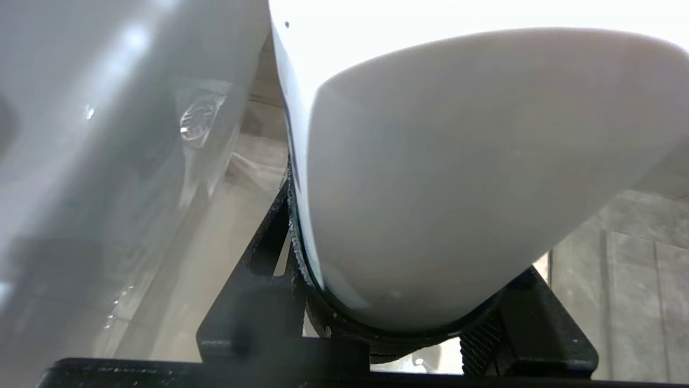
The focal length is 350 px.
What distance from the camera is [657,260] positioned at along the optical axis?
0.480 meters

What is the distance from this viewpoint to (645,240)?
495mm

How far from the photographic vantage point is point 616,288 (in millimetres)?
460

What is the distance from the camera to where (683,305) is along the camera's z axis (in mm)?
452

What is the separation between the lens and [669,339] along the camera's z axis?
0.432 metres

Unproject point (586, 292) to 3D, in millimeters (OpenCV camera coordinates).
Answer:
(326, 134, 456)

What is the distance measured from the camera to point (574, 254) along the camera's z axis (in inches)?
18.88

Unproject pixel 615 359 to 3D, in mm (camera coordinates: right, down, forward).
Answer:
(338, 208, 420)

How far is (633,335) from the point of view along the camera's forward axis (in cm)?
43.3

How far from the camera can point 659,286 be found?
46.3 centimetres

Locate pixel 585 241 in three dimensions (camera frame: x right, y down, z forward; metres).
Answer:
(0.349, 0.070, 0.491)

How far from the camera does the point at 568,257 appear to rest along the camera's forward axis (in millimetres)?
475
